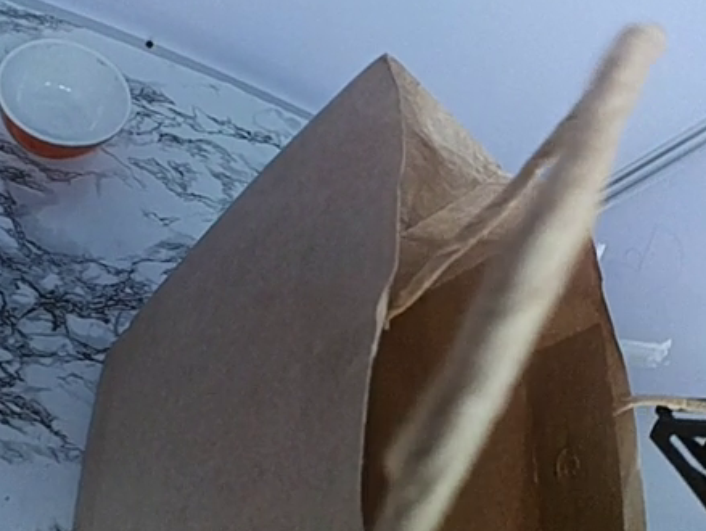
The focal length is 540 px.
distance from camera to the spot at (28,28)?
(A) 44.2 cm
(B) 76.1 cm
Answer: (A) 44.2 cm
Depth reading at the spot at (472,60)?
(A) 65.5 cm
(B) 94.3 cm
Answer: (A) 65.5 cm
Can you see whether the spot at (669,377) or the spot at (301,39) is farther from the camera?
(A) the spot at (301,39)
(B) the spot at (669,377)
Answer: (B) the spot at (669,377)
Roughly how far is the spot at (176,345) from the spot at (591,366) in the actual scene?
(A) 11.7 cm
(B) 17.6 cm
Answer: (B) 17.6 cm
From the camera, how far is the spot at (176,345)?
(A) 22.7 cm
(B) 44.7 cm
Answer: (A) 22.7 cm
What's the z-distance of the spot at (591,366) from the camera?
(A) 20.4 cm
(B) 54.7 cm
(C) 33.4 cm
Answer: (A) 20.4 cm
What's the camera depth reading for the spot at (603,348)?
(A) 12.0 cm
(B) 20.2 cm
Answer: (B) 20.2 cm
